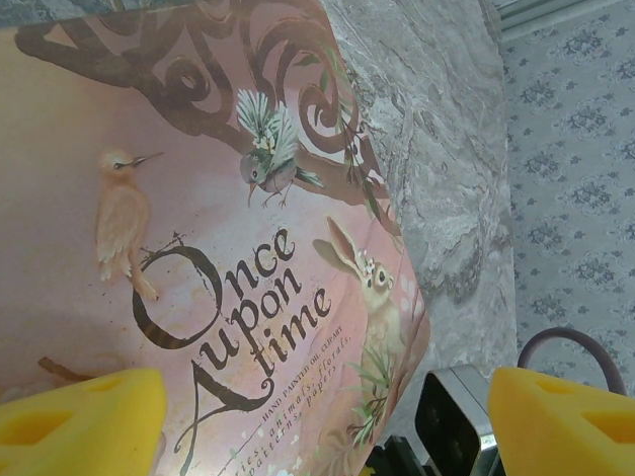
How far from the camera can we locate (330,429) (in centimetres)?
14.9

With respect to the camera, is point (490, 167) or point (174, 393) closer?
point (174, 393)

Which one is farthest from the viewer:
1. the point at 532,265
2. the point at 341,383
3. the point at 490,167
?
the point at 532,265

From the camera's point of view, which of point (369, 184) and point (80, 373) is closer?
point (80, 373)

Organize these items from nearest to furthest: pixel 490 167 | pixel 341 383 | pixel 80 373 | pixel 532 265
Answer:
pixel 80 373
pixel 341 383
pixel 490 167
pixel 532 265

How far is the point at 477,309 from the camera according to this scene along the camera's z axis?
488 mm

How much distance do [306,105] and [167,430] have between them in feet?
0.370

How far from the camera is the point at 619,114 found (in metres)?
0.572

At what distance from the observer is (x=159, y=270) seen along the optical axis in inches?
4.01

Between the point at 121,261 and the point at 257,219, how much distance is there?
1.73 inches

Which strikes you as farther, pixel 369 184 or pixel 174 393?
pixel 369 184

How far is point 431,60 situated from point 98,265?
420mm

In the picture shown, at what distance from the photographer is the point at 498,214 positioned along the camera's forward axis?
561mm

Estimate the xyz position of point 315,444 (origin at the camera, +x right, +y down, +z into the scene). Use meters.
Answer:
(-0.001, 0.075, 0.143)

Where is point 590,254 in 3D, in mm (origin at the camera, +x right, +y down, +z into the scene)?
(416, 25, 597)

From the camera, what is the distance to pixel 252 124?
0.415ft

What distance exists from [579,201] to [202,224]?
0.661 meters

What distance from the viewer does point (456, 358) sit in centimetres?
43.6

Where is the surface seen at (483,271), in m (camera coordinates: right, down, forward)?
(0.213, 0.044, 0.508)

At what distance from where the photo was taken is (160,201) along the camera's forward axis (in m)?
0.103

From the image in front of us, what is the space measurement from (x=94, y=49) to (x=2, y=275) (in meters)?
0.055

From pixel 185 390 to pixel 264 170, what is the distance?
6.9cm

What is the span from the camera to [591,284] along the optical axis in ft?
1.955
